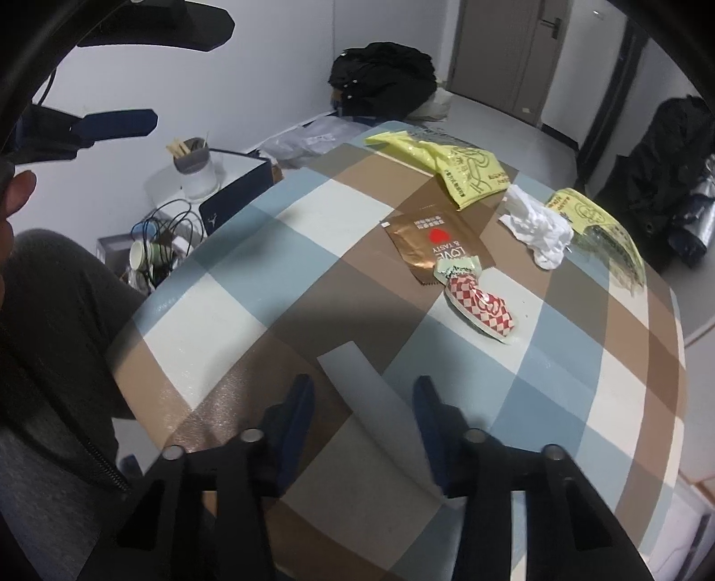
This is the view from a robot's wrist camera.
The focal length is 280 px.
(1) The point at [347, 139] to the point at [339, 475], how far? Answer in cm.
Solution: about 99.8 cm
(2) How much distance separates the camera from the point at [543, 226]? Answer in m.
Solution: about 0.167 m
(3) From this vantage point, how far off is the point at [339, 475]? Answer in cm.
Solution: about 10.6 cm
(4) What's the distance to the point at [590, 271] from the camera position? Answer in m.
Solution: about 0.178 m
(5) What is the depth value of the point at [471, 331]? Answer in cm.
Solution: about 14.8 cm
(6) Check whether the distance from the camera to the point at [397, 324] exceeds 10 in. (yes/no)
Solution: no
